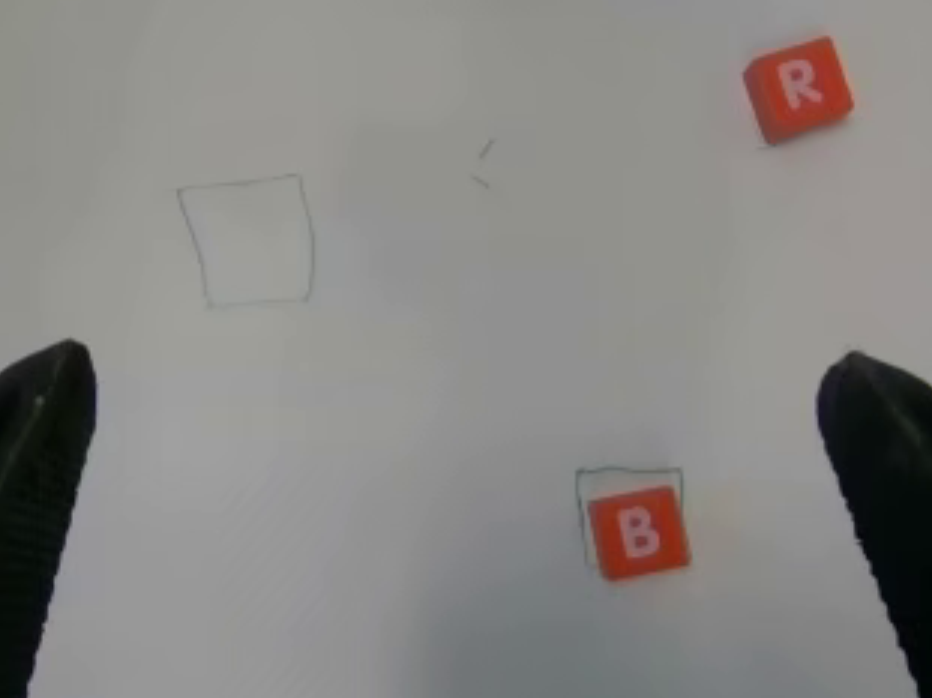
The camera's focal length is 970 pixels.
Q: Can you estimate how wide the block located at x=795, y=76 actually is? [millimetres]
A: 33 millimetres
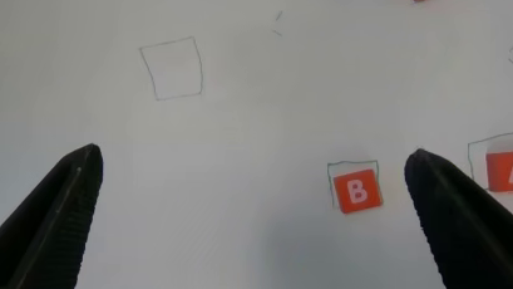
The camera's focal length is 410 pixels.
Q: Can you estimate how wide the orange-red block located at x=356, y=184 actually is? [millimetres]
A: 32 millimetres
